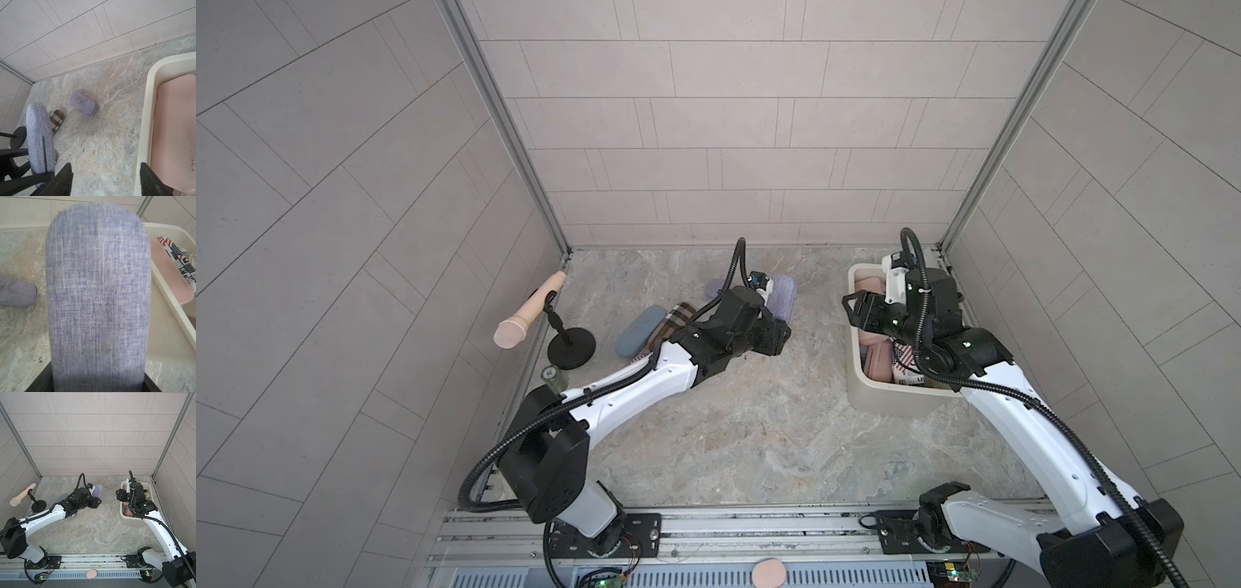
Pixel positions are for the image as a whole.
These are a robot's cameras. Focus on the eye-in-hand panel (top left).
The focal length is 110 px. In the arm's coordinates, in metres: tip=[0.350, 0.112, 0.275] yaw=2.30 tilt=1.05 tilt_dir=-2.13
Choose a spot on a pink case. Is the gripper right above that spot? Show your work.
Pink case: at (178, 136)
Where the gripper would land: (147, 171)
Error right in the picture ≈ 0.073 m
Error up in the picture ≈ 0.040 m
Picture right, in the arm's axes = (cos(yaw), sin(yaw)) = (cos(2.30), sin(2.30)) = (-0.666, 0.746)
Picture up, in the arm's axes = (-sin(yaw), cos(yaw)) = (-0.746, -0.666)
Move = error right × picture right + error up × picture up = 0.073 × (-0.666, 0.746) + 0.040 × (-0.746, -0.666) = (-0.078, 0.028) m
Goal = tip + move = (0.350, 0.112) + (-0.078, 0.028) = (0.272, 0.140) m
Distance to move = √((-0.078)² + 0.028²) = 0.083 m
Lined up (within 0.02 m)? 0.083 ≥ 0.02, so no
